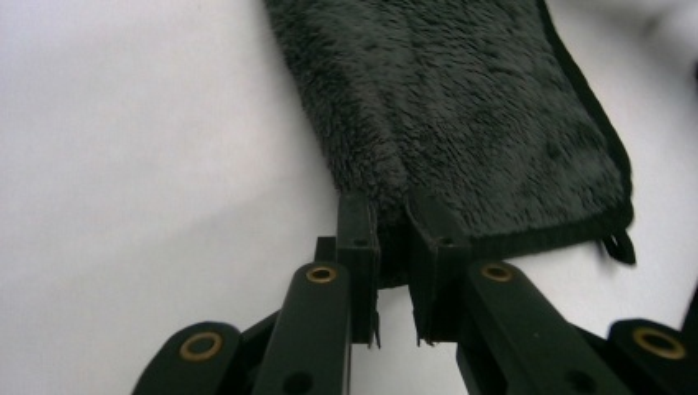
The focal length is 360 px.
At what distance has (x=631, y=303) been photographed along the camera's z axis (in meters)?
0.16

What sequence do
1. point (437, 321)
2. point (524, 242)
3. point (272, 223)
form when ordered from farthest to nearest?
point (524, 242), point (272, 223), point (437, 321)

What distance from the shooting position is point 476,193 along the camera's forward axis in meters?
0.14

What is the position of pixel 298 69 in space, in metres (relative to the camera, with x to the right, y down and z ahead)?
(-0.018, -0.046, 0.128)

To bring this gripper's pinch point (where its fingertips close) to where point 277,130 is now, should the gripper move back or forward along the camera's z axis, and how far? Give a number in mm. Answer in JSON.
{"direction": "forward", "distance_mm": 20}

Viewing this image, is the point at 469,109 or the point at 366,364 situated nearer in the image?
the point at 366,364

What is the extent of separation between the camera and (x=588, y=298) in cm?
15.3

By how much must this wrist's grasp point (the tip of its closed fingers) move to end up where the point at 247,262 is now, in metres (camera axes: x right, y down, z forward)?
(-0.042, 0.013, 0.001)

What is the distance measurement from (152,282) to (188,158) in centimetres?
4.1

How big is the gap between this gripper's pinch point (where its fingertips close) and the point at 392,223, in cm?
1.1

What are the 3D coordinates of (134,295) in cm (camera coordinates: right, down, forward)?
(-6.2, 2.8, 10.2)

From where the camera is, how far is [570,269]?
15.7 centimetres

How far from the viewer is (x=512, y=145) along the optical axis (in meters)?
0.16

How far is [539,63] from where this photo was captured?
0.597 feet

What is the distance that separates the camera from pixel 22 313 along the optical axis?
0.09m

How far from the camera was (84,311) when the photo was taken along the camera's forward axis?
0.318ft

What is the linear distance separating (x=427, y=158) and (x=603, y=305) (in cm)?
10.6

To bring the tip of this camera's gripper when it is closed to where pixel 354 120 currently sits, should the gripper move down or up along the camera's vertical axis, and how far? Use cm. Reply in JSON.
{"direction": "up", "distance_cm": 3.1}

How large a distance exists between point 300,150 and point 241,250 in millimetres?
43

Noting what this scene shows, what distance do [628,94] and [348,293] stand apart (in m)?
0.24

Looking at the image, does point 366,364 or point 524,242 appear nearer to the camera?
point 366,364

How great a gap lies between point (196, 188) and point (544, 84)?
0.17 m

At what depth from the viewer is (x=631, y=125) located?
20.8 cm

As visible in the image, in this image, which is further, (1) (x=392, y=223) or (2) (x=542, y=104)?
(2) (x=542, y=104)

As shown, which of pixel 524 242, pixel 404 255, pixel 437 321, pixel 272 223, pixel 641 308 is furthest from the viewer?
pixel 641 308

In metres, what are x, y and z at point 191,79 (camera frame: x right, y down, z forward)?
(-0.058, -0.043, 0.130)

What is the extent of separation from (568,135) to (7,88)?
0.721ft
